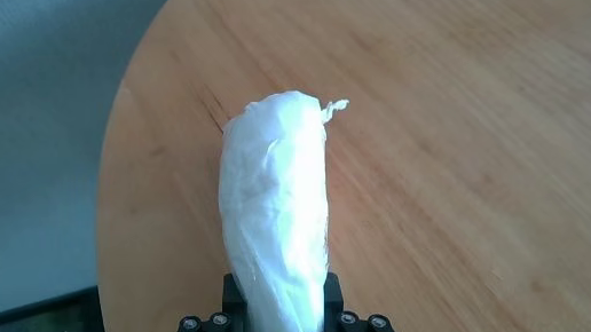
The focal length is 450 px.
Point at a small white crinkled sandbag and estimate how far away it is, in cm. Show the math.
Pixel: (273, 199)
Edge pixels: (222, 225), (326, 234)
Size in the image = √((326 − 222)² + (234 − 225)²) = 104 px
Physical size ≈ 3.9 cm
Depth = focal length × physical size / size in the image = 450 × 3.9 / 104 = 16.9 cm
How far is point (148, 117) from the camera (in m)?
0.263
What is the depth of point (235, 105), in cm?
25.9
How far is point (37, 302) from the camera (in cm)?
94.8
